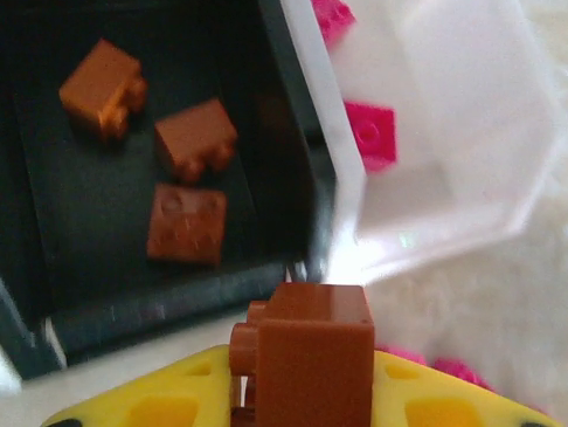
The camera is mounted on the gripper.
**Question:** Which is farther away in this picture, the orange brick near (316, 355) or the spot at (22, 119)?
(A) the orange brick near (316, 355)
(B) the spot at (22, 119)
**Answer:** (B)

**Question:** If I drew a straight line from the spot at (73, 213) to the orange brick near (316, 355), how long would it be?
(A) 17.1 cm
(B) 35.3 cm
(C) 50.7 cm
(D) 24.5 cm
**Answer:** (A)

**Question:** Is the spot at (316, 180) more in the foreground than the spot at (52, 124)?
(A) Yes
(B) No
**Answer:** (A)

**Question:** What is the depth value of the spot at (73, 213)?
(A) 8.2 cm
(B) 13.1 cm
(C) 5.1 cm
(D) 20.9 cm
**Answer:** (D)

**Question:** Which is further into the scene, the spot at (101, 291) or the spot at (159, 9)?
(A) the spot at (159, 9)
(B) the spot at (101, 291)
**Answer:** (A)

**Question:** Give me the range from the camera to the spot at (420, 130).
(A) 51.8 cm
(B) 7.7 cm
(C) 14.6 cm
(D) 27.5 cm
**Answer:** (D)

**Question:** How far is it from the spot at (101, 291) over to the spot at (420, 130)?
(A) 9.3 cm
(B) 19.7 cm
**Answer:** (B)

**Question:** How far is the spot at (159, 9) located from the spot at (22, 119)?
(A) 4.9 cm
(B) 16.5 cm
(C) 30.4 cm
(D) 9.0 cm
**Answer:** (D)

